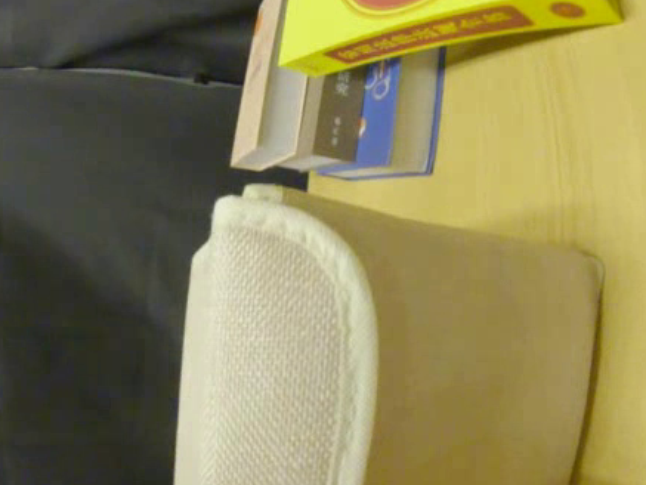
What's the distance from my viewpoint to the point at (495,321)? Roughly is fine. 17 centimeters
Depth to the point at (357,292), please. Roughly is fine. 12 centimeters
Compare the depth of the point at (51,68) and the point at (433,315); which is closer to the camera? the point at (433,315)
